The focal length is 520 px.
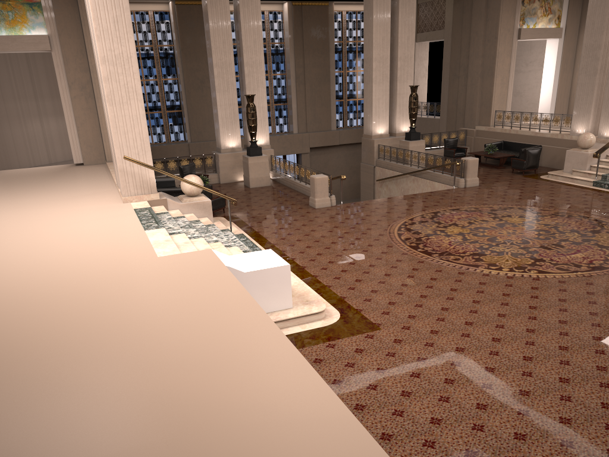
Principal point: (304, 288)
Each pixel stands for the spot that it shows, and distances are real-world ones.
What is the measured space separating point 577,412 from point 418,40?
22.7 metres

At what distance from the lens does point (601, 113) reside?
15966mm

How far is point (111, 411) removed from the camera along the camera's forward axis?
3.95 m

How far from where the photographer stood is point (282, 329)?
726 centimetres

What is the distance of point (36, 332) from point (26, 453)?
2.05 m

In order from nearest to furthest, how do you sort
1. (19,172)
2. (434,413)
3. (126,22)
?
(434,413) → (126,22) → (19,172)

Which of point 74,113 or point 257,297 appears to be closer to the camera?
point 257,297

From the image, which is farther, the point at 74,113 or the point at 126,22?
the point at 74,113

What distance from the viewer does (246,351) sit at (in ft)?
15.5

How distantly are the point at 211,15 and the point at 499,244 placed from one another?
11642 millimetres

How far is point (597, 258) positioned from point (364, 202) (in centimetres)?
635

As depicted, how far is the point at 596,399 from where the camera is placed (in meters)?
5.46

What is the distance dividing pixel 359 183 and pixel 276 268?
851 inches

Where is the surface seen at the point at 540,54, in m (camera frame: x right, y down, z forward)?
(11.03, -10.93, 24.46)

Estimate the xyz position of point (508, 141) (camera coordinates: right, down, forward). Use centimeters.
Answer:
(752, -540, 1928)

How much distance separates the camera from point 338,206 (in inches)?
548

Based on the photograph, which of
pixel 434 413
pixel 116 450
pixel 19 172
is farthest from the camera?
pixel 19 172

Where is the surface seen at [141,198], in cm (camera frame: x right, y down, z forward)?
(-340, -188, 1094)

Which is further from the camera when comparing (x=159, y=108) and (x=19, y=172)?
(x=159, y=108)

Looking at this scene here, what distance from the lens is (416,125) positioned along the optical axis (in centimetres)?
2529

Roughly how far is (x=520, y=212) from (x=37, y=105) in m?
19.3

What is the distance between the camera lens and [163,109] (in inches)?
918

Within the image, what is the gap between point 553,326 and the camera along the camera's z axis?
7029mm
